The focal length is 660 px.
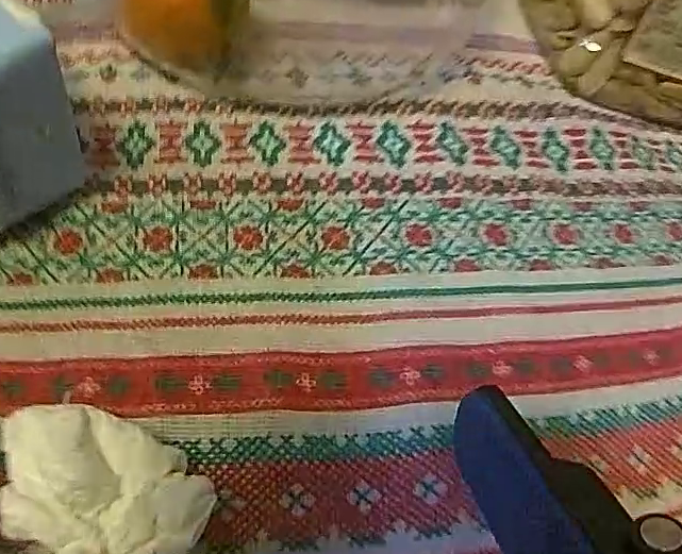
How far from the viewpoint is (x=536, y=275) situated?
170 millimetres

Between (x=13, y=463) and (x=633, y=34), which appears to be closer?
(x=13, y=463)

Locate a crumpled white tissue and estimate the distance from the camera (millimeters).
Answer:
[101, 505], 104 millimeters

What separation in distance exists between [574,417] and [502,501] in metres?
0.06

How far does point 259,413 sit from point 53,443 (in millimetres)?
47

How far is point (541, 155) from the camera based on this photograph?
19.2 cm

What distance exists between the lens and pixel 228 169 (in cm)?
16.9

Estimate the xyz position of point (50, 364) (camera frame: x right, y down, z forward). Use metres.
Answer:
(-0.063, 0.020, 0.135)

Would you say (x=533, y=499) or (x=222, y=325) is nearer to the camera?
(x=533, y=499)

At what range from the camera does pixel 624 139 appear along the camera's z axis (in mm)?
204

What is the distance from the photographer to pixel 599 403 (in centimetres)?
15.6

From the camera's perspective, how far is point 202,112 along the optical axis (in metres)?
0.18

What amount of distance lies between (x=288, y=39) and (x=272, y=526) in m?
0.13

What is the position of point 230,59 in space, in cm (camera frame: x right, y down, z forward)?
(-2.9, -6.0, 17.3)

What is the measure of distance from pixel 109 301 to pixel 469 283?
88 millimetres

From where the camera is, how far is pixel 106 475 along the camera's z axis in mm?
105

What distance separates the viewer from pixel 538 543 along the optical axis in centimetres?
8.9

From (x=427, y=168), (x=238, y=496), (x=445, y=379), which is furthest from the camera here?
(x=427, y=168)
